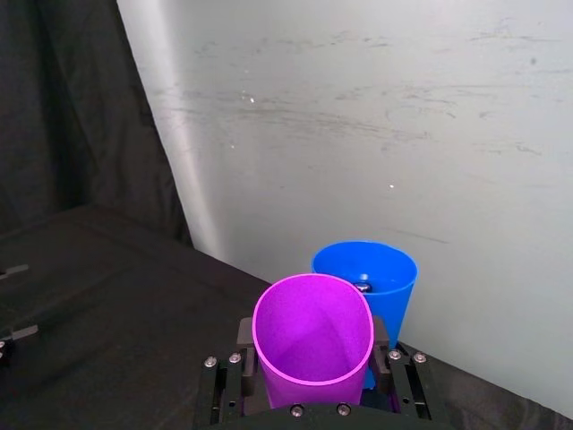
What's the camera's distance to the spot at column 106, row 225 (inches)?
about 27.3 in

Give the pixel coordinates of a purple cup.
column 313, row 334

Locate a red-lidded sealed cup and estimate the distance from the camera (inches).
red-lidded sealed cup not visible

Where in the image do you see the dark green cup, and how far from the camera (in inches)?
not in this picture

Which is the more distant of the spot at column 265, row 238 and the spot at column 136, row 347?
the spot at column 265, row 238

